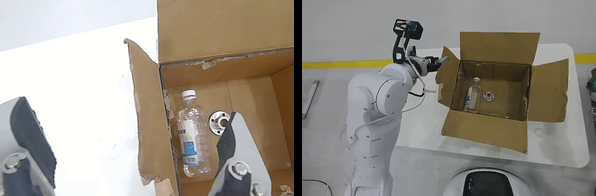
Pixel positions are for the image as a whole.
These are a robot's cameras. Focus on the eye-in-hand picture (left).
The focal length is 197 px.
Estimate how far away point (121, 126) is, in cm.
46.6
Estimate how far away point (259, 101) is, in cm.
46.2
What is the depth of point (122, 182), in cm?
44.4
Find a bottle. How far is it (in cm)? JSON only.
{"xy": [193, 140], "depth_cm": 40.9}
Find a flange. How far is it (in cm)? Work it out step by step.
Location: (219, 122)
Edge pixels: (212, 133), (222, 111)
Size in pixels = √((222 - 212)² + (133 - 111)²) = 24 px
Physical size ≈ 5.6 cm
Distance from the camera = focal length × physical size / size in pixels = 197 × 5.6 / 24 = 46.0 cm
